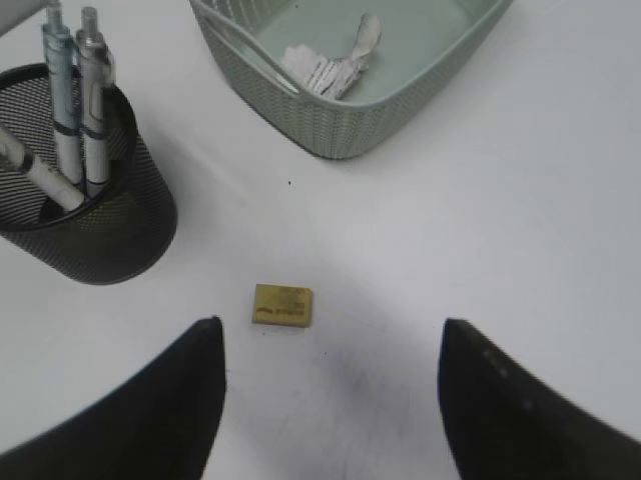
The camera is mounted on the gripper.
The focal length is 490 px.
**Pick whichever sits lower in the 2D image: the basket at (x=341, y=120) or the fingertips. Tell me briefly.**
The fingertips are lower in the 2D image.

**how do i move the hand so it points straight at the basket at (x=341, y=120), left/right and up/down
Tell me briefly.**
7 millimetres right and 33 millimetres up, roughly.

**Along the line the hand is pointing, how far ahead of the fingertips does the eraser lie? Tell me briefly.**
Still 148 millimetres.

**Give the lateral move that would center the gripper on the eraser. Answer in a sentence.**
I'd say 26 millimetres left.

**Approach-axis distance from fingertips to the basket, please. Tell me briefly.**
About 158 millimetres.

